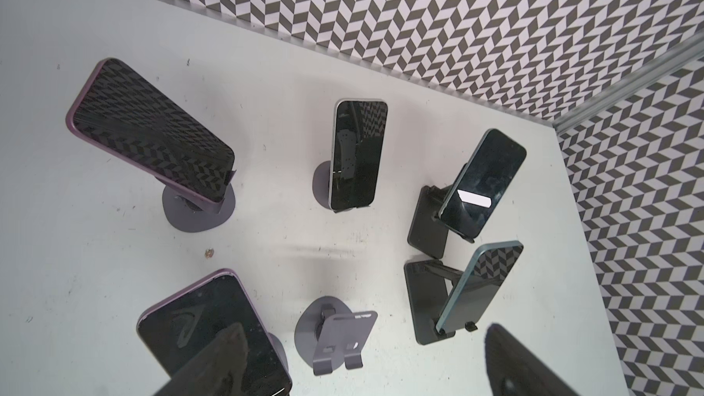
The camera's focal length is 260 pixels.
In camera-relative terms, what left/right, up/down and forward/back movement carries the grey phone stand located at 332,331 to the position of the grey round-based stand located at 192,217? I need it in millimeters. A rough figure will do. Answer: left: 194 millimeters; up: 104 millimeters; forward: 73 millimeters
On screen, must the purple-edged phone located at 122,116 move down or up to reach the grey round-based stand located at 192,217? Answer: down
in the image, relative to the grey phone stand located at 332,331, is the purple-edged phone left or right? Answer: left
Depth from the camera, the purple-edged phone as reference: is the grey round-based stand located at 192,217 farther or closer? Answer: farther
